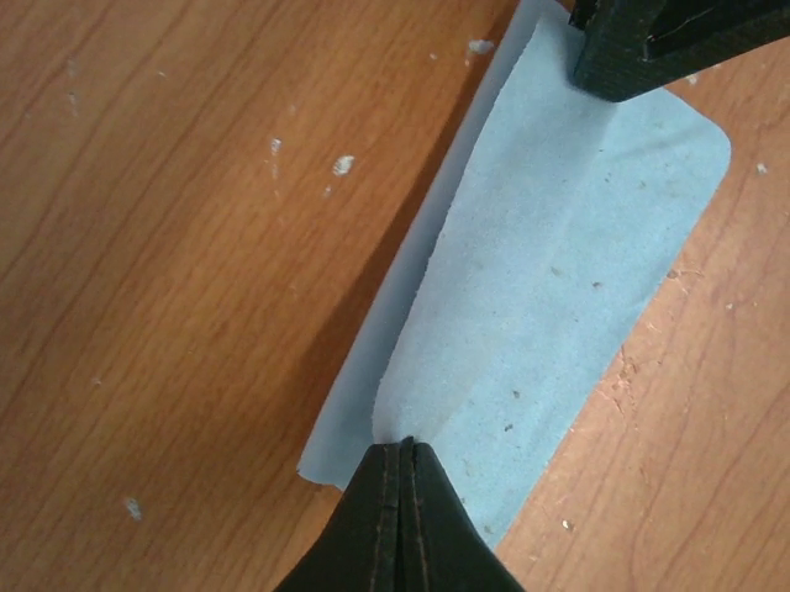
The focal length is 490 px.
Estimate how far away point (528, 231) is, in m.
0.126
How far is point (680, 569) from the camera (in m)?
0.129
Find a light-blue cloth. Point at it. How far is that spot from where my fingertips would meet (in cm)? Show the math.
Where the fingertips would meet: pixel (397, 474), depth ≈ 9.5 cm
Light-blue cloth: pixel (583, 194), depth ≈ 12.7 cm
Forward = object depth - fingertip depth = 12.7 - 9.5 = 3.2 cm
Right of the fingertips ≈ 4.9 cm
Down from the fingertips ≈ -6.2 cm
Distance = √(forward² + right² + down²) = √(3.2² + 4.9² + (-6.2)²) = 8.5 cm
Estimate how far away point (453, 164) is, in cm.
12.6
